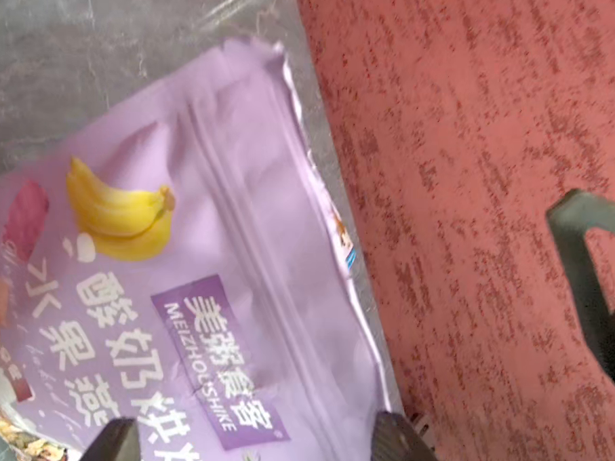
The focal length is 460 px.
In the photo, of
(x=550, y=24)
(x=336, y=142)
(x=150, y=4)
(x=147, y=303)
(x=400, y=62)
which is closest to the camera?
(x=147, y=303)

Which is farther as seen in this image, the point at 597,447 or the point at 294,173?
the point at 597,447

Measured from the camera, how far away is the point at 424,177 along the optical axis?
0.713 metres

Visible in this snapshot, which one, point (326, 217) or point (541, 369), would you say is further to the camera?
point (541, 369)

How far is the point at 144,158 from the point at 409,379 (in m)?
0.699

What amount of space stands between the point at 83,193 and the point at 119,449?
0.074 meters

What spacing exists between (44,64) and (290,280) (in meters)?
0.294

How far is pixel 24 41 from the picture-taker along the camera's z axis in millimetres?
296

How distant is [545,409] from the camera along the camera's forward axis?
661 mm

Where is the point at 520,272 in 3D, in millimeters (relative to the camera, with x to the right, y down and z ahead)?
(281, 49, 661)

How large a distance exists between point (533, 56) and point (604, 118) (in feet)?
0.372

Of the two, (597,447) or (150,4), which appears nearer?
(150,4)

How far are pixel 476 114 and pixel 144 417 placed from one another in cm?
62.8

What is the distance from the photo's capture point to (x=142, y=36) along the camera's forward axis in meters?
0.400

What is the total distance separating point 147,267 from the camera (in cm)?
13.2

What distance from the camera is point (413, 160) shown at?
720mm

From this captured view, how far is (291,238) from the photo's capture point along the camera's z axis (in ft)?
0.381

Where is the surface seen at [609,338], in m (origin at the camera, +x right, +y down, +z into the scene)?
(0.115, 0.038, 0.197)

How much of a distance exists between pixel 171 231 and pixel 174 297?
20mm

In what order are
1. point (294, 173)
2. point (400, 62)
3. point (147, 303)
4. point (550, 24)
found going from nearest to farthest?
point (294, 173) → point (147, 303) → point (550, 24) → point (400, 62)

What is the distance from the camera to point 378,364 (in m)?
0.123

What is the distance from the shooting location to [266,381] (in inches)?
5.37

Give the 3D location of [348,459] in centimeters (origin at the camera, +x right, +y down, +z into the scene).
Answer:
(1.0, 6.0, 13.8)
